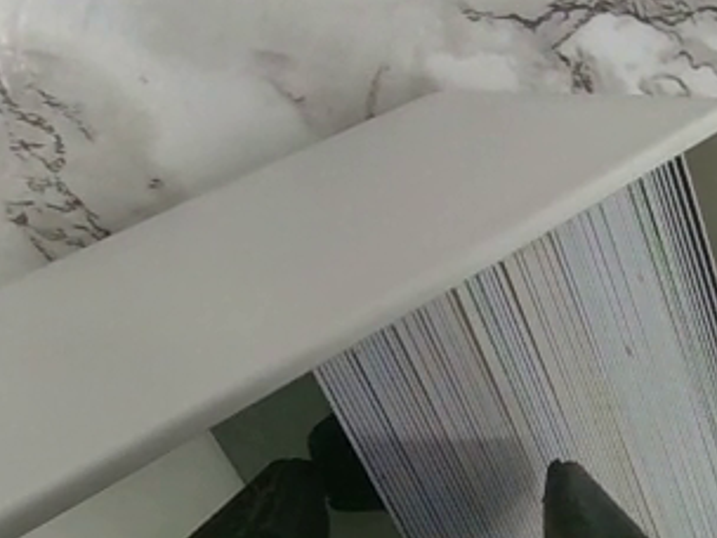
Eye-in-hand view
Along the camera's viewing axis, the spot at pixel (206, 109) is 17.9 centimetres out.
In this image, the depth of the spot at pixel (288, 121) is roughly 18.7 centimetres.
The spot at pixel (277, 298) is at a depth of 12.1 centimetres.
From the camera's viewpoint, the farther of the spot at pixel (616, 319) and the spot at pixel (553, 194) is the spot at pixel (616, 319).
